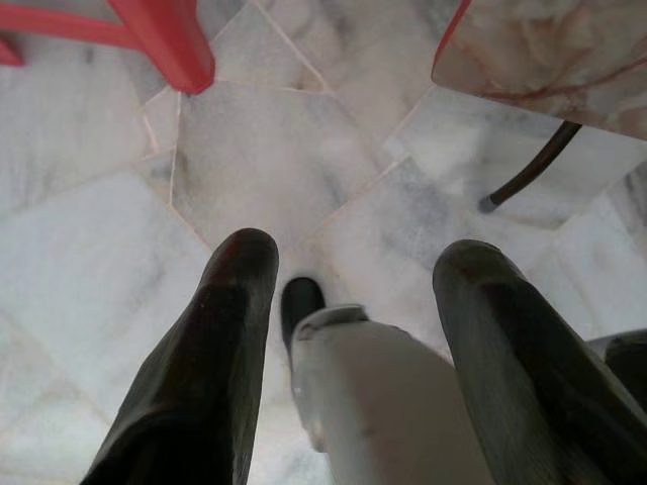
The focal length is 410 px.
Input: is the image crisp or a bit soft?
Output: It's a bit soft, with fine detail smeared in places.
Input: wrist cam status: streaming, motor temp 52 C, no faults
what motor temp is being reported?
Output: 52 C
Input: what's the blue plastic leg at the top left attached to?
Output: The plastic leg at the top left is red, not blue, and what it belongs to is mostly out of frame.
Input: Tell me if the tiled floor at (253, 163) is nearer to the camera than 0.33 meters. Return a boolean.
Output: False
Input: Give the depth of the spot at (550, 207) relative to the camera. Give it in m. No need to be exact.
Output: About 0.69 meters.
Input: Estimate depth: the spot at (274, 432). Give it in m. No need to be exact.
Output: That's 0.64 meters.
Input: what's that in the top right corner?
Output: It's a flat surface with a brown and cream marbled pattern, with a thin dark leg below it.
